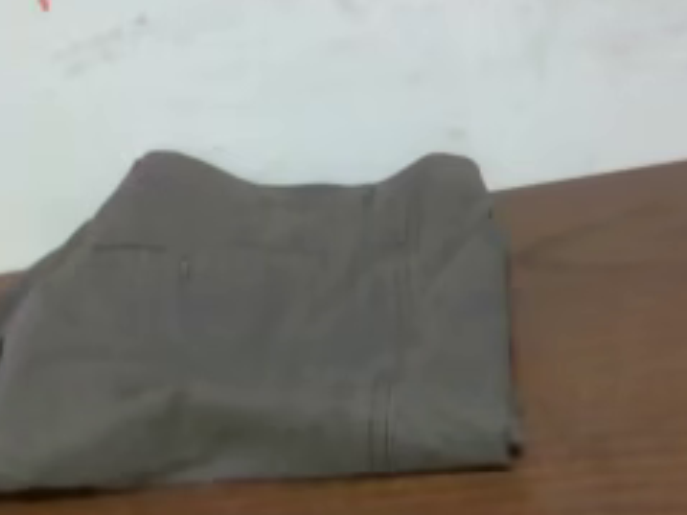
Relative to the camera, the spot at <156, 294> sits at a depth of 480 millimetres.
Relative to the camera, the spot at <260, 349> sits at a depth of 431 millimetres.
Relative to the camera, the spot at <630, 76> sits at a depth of 570 millimetres.
